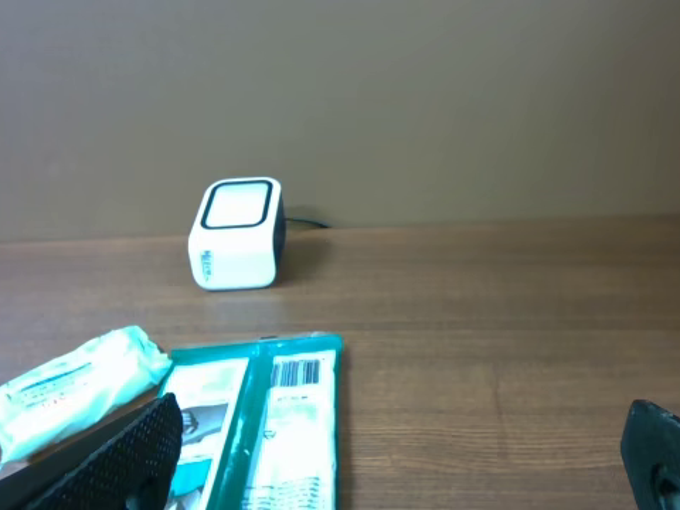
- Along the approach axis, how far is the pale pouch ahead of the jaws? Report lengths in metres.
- Around 0.172 m forward.
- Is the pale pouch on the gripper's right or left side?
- My answer: left.
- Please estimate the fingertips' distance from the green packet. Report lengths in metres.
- roughly 0.268 m
